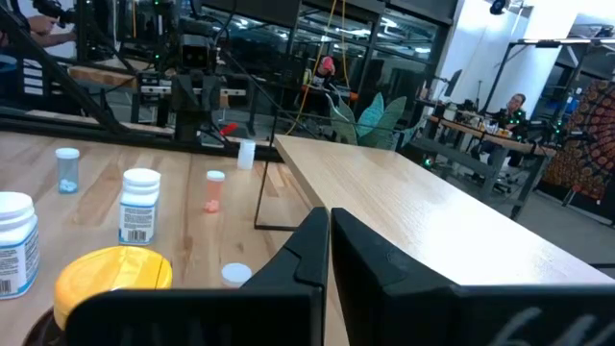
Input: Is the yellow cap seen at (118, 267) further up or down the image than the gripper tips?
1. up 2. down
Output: 2
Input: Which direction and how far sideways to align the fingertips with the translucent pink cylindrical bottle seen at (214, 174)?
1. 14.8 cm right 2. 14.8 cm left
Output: 2
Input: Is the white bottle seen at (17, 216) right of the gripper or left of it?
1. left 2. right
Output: 1
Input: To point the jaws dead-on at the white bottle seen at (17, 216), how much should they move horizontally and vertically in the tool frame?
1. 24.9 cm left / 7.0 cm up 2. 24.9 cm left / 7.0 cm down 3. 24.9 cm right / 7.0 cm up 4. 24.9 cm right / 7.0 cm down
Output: 2
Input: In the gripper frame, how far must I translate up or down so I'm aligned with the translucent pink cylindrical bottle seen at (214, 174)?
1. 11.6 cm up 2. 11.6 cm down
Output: 2
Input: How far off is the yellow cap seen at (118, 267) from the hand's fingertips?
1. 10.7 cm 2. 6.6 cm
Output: 1
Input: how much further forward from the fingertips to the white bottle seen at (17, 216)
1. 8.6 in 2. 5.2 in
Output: 2
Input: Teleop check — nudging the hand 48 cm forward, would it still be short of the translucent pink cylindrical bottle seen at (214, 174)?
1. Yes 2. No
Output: 2
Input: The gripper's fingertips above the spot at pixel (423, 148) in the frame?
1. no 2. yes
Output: 1
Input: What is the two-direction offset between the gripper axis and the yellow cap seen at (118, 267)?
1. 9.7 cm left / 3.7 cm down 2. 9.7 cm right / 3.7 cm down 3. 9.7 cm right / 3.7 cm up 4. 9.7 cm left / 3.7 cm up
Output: 1
